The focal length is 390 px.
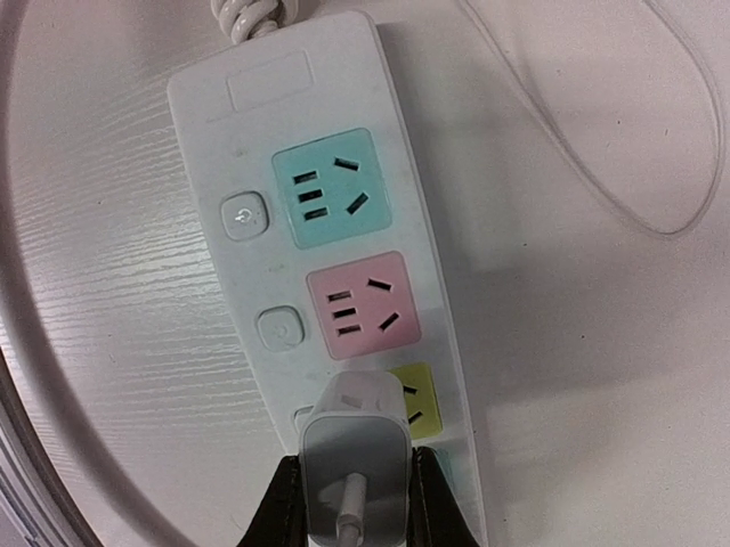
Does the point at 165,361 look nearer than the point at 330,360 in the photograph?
No

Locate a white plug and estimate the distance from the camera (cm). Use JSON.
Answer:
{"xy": [351, 467], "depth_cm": 8.6}

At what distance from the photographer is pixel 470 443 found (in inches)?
5.73

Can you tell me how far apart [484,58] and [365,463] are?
0.499 feet

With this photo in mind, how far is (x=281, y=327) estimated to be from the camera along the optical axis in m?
0.135

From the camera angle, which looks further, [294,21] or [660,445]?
[660,445]

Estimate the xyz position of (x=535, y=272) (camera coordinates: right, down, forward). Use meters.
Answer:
(0.077, -0.001, 0.158)

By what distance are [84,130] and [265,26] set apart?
0.344 ft

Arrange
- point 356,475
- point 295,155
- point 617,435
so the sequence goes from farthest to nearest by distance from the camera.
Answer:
1. point 617,435
2. point 295,155
3. point 356,475

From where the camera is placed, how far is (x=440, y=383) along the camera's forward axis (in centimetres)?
13.9

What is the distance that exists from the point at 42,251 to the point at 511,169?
239mm

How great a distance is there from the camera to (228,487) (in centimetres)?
19.4

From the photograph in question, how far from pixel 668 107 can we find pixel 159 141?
24.0 centimetres

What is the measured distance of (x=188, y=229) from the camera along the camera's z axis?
161 mm

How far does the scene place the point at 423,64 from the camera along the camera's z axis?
0.141 metres

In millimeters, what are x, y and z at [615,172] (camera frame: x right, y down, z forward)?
(115, -45, 145)

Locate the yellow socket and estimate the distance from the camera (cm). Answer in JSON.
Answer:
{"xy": [418, 401], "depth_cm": 14.0}

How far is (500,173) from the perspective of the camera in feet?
0.490

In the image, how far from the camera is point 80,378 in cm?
18.5
